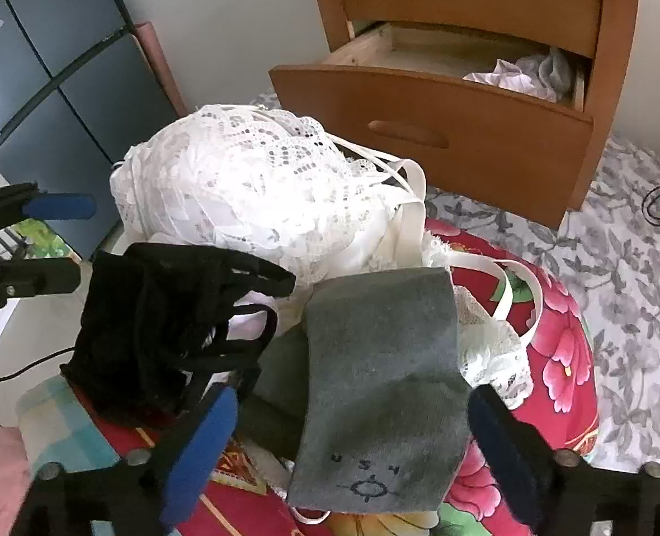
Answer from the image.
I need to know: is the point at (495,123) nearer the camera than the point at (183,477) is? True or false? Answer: false
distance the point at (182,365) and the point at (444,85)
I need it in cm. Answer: approximately 31.8 cm
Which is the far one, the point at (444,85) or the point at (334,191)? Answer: the point at (444,85)
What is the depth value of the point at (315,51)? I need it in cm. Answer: approximately 98.5 cm
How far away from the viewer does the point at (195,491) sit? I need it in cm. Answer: approximately 6.8 cm
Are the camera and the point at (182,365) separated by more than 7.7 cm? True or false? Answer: true
